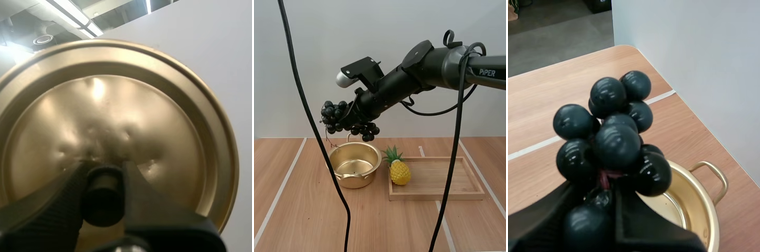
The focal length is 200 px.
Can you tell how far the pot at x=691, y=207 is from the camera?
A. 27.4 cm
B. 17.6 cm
A
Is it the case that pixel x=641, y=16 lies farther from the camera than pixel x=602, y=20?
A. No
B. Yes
A
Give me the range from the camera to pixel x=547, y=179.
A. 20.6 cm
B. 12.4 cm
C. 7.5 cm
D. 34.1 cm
D
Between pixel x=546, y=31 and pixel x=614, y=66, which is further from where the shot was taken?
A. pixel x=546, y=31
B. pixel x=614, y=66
A
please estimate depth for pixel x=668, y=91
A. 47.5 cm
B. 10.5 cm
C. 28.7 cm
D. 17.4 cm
A
